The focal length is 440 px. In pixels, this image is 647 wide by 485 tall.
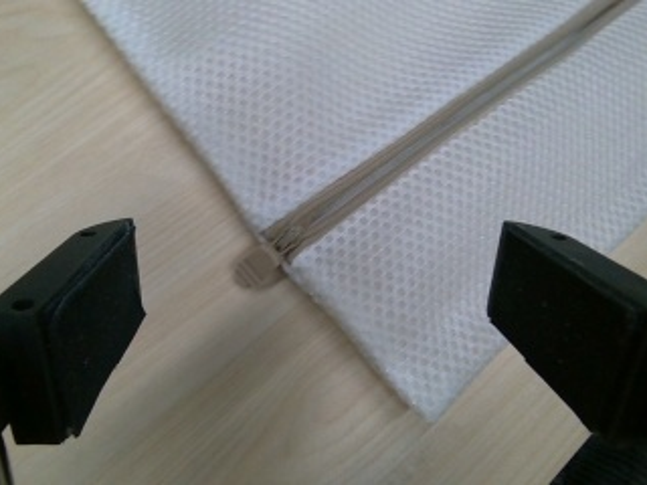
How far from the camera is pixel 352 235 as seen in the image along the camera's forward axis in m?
0.167

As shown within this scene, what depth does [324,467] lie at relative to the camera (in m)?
0.149

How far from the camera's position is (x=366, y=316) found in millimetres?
162

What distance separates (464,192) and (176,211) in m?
0.113

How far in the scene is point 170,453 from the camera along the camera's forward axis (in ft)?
0.452

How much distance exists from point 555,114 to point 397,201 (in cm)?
8.5

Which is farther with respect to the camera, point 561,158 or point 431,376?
point 561,158

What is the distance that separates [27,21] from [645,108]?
10.41 inches

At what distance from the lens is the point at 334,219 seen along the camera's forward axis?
6.56 inches

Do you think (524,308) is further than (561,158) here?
No

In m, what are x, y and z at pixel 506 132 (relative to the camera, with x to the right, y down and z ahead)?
(0.076, -0.046, 0.191)

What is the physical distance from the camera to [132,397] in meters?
0.138

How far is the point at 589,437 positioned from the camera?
0.583 feet

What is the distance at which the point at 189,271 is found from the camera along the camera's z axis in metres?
0.151

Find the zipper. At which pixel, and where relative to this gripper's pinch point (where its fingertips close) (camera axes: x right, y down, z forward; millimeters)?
(451, 112), offset (53, -62, 73)

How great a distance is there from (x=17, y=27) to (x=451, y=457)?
0.736 ft

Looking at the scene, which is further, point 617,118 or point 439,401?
point 617,118

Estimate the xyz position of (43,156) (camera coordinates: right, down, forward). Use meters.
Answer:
(-0.099, -0.031, 0.147)
